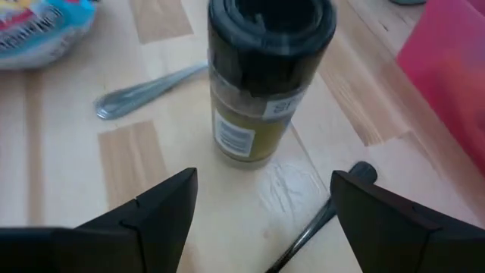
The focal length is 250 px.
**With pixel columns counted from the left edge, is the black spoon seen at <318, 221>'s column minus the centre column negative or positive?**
positive

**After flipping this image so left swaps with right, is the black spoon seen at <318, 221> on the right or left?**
left

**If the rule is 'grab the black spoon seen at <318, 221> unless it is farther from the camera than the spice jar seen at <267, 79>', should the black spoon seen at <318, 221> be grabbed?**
no

